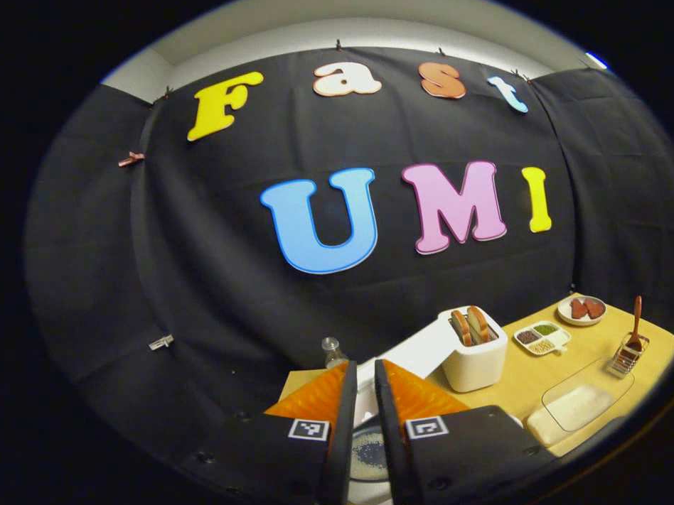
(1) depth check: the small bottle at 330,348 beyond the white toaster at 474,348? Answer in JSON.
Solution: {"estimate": true}
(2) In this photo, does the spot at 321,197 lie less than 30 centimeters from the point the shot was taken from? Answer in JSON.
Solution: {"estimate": false}
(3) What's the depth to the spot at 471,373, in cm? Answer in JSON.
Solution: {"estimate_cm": 35.3}
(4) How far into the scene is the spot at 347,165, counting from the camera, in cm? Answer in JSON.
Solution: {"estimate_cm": 61.6}
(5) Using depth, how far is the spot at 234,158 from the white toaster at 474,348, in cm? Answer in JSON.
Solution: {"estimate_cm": 85.3}
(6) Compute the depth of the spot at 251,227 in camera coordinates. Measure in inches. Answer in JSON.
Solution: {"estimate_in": 25.0}
